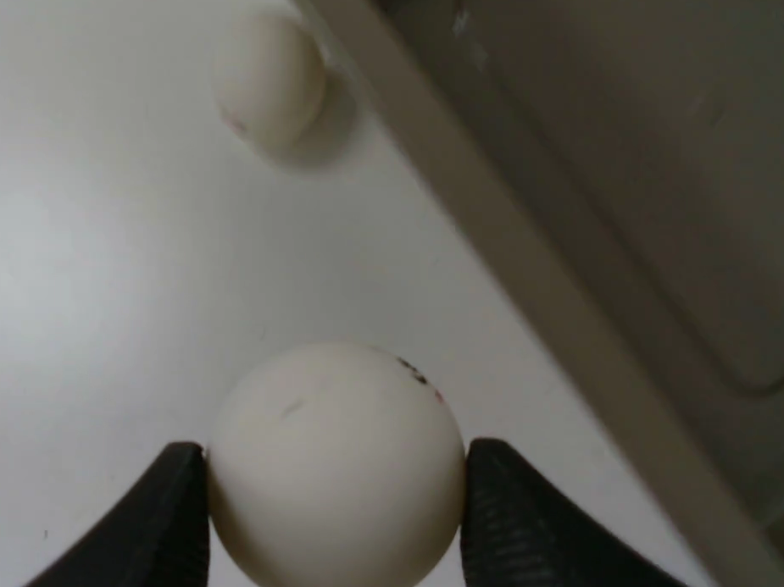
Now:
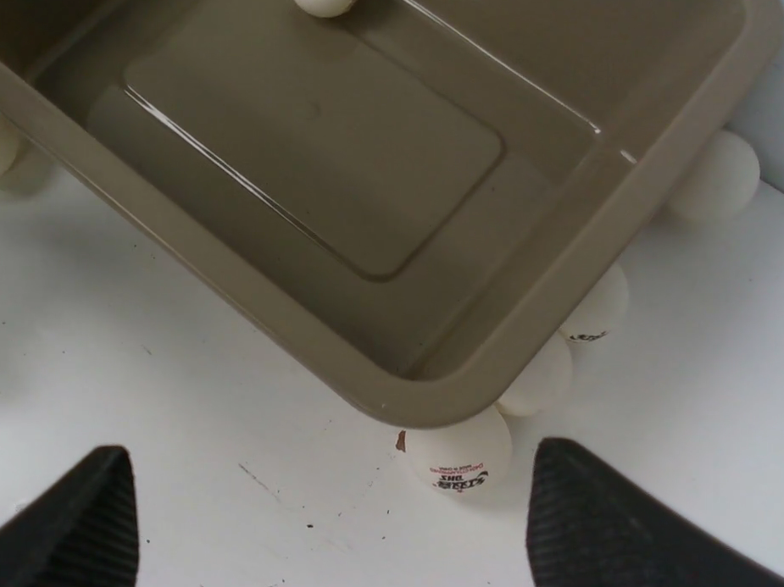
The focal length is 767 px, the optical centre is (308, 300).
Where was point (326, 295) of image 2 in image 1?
[679, 382]
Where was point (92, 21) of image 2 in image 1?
out of view
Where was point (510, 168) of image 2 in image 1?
out of view
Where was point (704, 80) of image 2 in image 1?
out of view
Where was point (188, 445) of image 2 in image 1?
hidden
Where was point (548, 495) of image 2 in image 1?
on the gripper
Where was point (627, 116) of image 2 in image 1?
out of view
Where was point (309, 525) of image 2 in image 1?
out of view
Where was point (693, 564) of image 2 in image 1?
on the gripper
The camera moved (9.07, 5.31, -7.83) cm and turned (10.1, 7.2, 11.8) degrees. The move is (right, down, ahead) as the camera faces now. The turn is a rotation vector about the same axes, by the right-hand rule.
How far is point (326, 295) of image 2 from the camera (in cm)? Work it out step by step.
Match in image 1: (679, 382)
Lens distortion: small
With the camera's turn undone = (679, 382) rotated by (-10.1, -7.2, -11.8) degrees = (597, 447)
Shift in x = 597 − 326 = 271 px
Pixels from centre = 597 − 308 = 289 px
Depth = (focal length × move right − pixels from centre × move ahead) ÷ shift = (767 × 9.07 − 289 × (-7.83)) ÷ 271 = (6956.69 − (-2262.87)) ÷ 271 = 9219.56 ÷ 271 = 34.0 cm
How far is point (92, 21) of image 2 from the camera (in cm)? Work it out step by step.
Match in image 1: out of view, so can't triangulate
Estimated depth ≈ 39.8 cm
